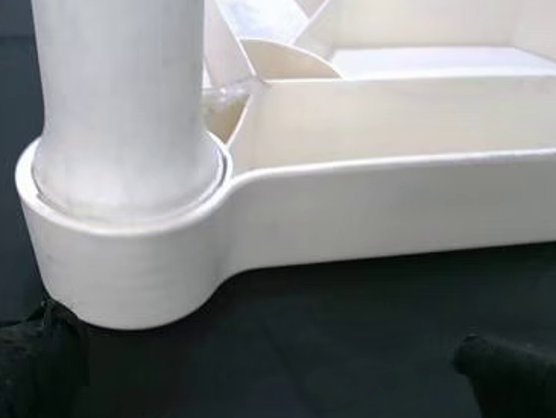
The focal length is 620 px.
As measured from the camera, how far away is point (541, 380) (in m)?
0.081

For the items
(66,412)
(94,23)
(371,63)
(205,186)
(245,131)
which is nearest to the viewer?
(66,412)

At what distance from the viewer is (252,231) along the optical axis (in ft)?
0.569

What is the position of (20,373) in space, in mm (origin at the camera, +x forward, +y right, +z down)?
(72, -31, 20)

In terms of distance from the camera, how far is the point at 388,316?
0.184 metres

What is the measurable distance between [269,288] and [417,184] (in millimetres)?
53

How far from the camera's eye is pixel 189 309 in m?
0.172

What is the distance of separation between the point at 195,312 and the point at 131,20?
8.5cm

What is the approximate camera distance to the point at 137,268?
0.153m

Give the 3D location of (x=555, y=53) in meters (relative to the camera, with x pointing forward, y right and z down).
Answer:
(0.333, 0.143, -0.079)

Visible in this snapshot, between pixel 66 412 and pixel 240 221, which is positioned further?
pixel 240 221

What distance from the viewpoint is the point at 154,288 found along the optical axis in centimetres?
15.9

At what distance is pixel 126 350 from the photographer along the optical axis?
162mm

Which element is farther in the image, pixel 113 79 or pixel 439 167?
pixel 439 167

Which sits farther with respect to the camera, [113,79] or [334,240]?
[334,240]

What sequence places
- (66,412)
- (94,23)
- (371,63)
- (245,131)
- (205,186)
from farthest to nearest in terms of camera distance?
(371,63)
(245,131)
(205,186)
(94,23)
(66,412)

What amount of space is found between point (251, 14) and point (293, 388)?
231 millimetres

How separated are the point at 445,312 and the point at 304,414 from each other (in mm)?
59

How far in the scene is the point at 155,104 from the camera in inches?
5.39

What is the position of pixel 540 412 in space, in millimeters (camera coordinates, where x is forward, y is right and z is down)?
(80, 34, 27)

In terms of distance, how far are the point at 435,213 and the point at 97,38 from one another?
4.33 inches

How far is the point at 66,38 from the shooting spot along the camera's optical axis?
0.416 feet
